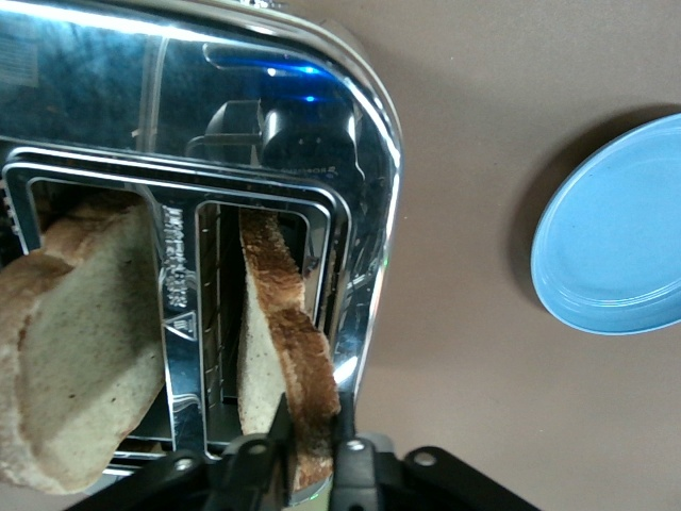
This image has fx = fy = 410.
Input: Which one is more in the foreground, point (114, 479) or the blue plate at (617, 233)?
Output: Point (114, 479)
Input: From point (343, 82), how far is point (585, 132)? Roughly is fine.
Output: 27 cm
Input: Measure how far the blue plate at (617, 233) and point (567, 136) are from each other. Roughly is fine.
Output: 10 cm
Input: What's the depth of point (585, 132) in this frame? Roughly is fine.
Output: 30 cm
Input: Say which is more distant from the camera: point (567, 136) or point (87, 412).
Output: Point (567, 136)
